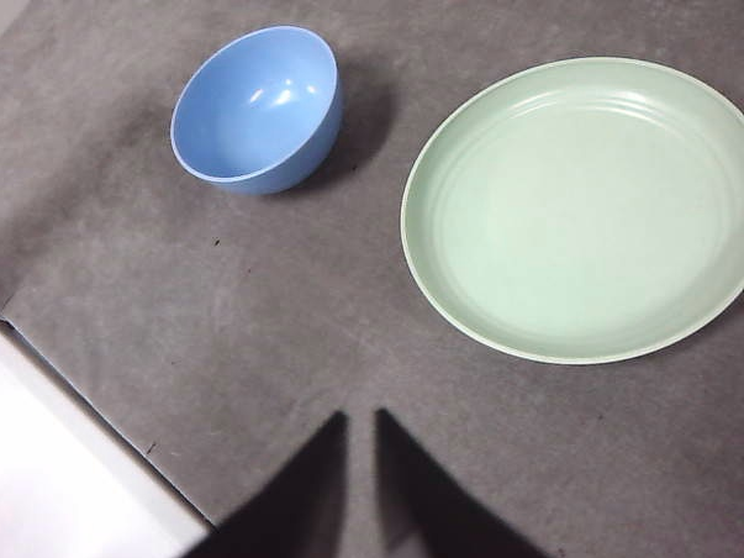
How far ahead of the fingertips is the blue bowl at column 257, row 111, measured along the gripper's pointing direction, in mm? about 376 millimeters
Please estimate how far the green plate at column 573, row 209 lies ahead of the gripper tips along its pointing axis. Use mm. about 232 millimeters
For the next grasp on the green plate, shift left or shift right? right
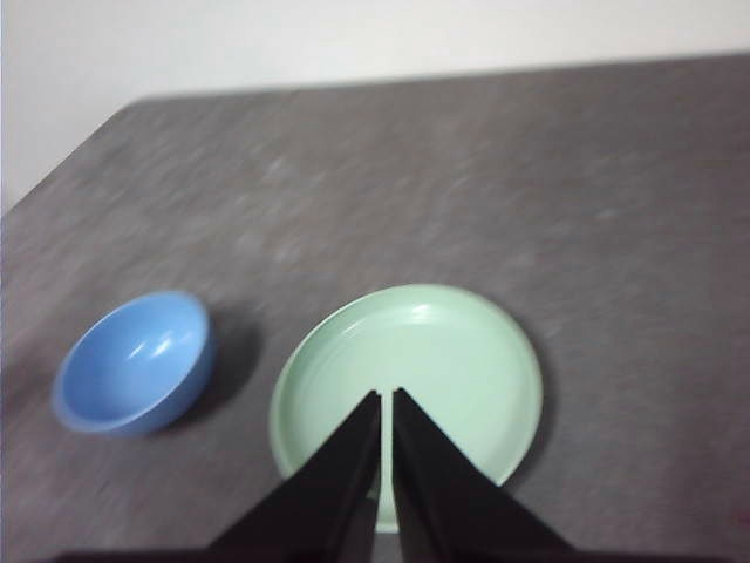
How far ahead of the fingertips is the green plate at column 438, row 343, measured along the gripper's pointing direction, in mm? about 281 millimeters
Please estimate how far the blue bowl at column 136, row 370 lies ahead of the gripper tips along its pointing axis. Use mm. about 325 millimeters
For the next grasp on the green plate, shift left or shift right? right
